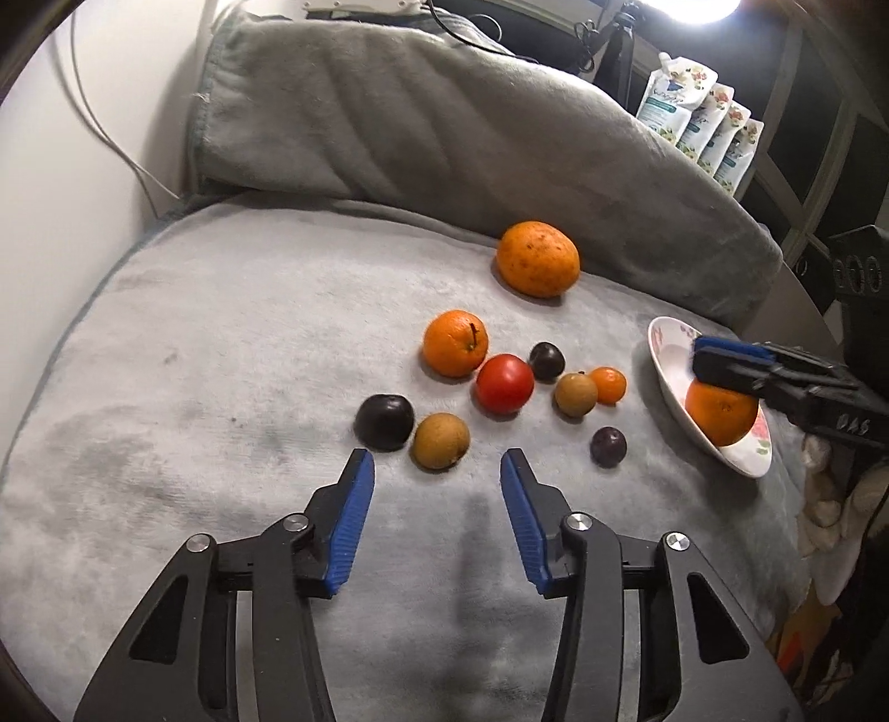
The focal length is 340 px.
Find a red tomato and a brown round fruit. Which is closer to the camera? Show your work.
Red tomato: pixel (504, 384), depth ≈ 17.1 cm
Brown round fruit: pixel (440, 440), depth ≈ 14.2 cm
Comparison: 14.2 < 17.1
Answer: brown round fruit
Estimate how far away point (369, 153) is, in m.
0.259
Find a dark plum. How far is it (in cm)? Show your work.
Pixel: (385, 421)
Opposite edges: (353, 423), (415, 423)
Size in the image = 415 - 353 = 62 px
Real size ≈ 2.8 cm
Distance = focal length × real size / size in the image = 340 × 2.8 / 62 = 15.4 cm
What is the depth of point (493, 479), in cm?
15.4
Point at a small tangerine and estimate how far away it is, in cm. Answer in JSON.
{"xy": [609, 384], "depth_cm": 20.7}
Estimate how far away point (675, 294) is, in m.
0.390
